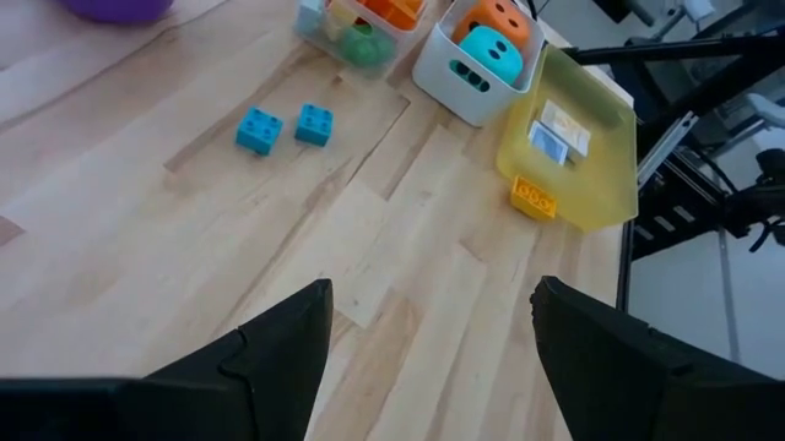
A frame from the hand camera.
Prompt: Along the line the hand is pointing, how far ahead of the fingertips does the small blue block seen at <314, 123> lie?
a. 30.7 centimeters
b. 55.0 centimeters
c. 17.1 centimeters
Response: a

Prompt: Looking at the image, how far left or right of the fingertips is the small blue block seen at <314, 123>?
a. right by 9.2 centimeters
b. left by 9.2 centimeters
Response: b

